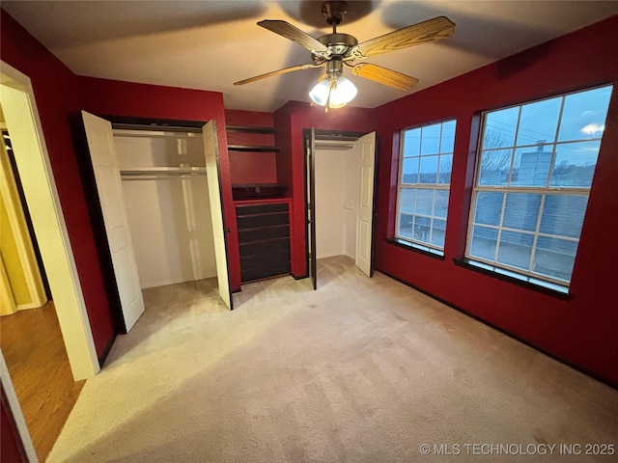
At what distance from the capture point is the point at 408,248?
3211 millimetres

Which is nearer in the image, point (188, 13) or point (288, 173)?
point (188, 13)

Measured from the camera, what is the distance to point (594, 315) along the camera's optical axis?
1759 mm

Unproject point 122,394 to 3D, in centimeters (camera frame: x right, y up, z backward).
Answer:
(-132, -115, -173)

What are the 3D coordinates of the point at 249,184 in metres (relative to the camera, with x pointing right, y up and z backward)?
(-0.82, 0.64, -3.37)

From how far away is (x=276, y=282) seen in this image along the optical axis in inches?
138

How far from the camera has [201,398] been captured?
1.69 metres

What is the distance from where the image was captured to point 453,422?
149 cm

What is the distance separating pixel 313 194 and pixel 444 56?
5.74 ft

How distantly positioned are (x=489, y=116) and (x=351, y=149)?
211cm

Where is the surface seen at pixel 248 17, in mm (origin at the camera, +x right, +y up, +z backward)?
(-360, 1278, -1467)

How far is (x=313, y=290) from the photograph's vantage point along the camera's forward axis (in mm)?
3205

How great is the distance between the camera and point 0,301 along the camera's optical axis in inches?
110

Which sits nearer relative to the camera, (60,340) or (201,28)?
(201,28)

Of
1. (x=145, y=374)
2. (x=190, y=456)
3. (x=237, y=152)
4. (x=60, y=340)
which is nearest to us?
(x=190, y=456)

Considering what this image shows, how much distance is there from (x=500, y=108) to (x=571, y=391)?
2267 millimetres

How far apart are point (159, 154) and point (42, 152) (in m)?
1.69

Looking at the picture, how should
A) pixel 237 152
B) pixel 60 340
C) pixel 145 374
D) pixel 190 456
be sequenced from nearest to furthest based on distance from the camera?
pixel 190 456 → pixel 145 374 → pixel 60 340 → pixel 237 152

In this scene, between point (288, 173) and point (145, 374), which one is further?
point (288, 173)

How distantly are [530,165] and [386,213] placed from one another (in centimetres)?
164

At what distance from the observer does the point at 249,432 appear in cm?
146

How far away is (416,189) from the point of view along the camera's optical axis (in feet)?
10.4

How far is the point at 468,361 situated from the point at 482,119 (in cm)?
220
